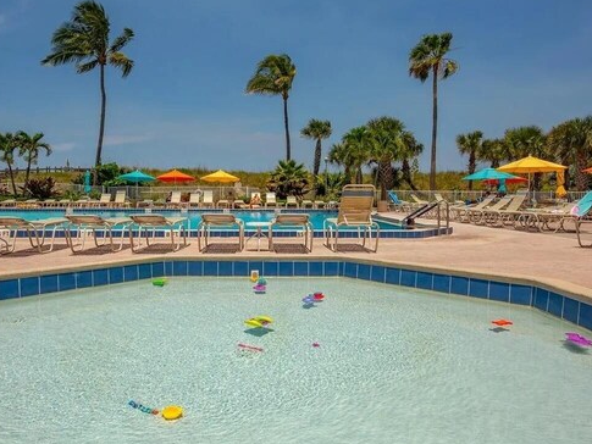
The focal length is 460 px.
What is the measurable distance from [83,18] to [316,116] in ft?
57.6

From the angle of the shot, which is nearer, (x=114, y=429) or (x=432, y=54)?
(x=114, y=429)

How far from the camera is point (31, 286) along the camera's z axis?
521 cm

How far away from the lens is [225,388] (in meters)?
3.09

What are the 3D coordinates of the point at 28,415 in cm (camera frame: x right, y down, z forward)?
(-158, 114, 259)

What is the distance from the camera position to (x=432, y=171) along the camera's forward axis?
88.6ft

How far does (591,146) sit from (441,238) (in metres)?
23.5

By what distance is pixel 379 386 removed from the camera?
10.5 ft

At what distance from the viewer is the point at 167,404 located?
2.82 meters

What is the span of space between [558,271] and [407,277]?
1.78m

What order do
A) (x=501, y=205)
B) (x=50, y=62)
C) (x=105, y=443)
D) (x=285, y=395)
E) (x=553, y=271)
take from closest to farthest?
(x=105, y=443) → (x=285, y=395) → (x=553, y=271) → (x=501, y=205) → (x=50, y=62)

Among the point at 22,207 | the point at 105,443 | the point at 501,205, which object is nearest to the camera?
the point at 105,443

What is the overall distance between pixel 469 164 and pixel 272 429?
36914mm

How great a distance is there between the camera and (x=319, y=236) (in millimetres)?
9808

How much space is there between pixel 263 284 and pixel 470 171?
1345 inches

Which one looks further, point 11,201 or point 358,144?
point 358,144

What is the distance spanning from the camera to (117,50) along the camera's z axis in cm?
2652

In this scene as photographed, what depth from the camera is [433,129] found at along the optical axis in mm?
26938

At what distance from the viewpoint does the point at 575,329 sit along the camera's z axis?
4.43 metres

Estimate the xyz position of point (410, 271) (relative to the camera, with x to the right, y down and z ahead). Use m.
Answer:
(1.47, 0.64, 6.05)

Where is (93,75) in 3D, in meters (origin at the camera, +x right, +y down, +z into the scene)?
(-12.15, -8.82, 26.20)

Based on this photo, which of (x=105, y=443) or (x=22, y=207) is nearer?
(x=105, y=443)

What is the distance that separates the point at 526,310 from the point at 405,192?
61.2 ft
